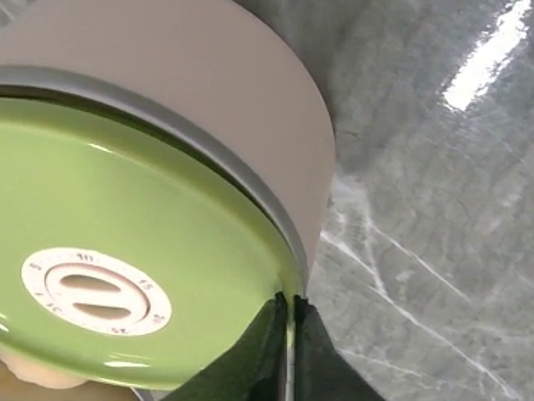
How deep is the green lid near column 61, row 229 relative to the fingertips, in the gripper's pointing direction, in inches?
0.3in from the fingertips.

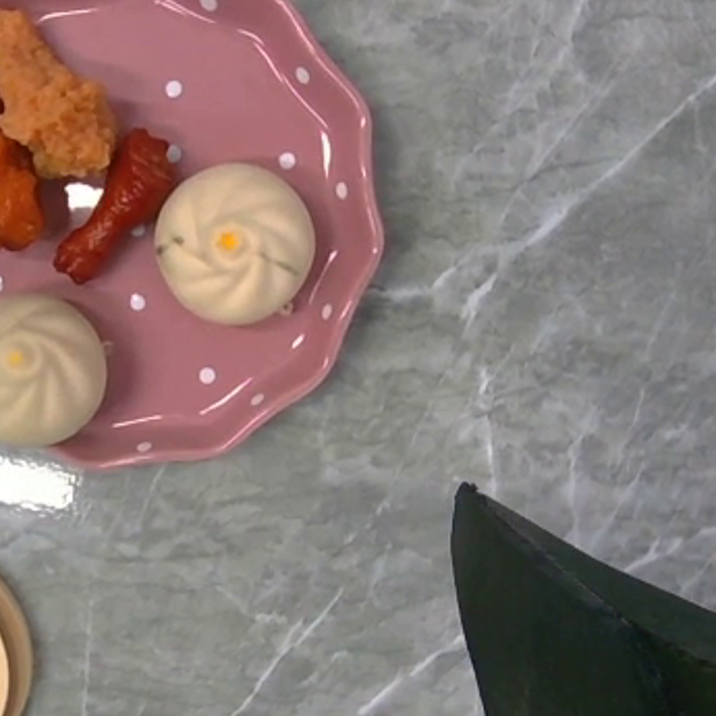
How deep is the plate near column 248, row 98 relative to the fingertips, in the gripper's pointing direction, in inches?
8.3in from the fingertips.

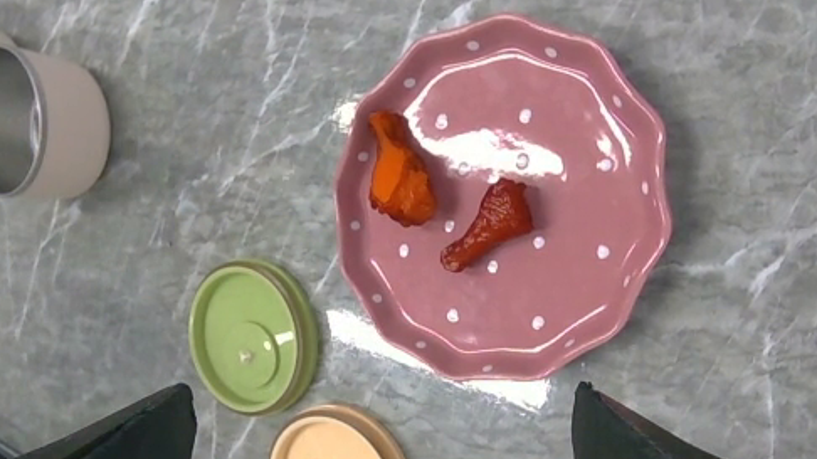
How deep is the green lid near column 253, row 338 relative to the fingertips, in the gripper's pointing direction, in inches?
8.2in from the fingertips.

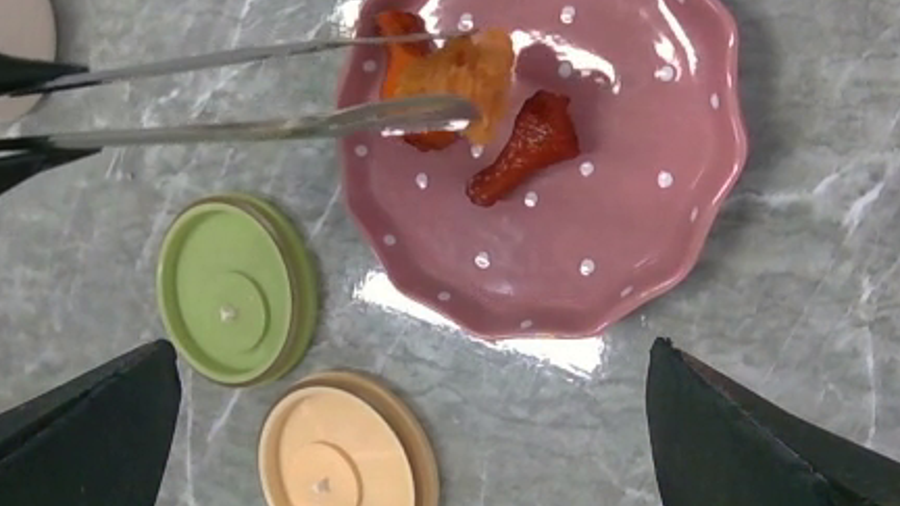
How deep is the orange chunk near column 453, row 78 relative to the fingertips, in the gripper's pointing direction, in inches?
7.1in from the fingertips.

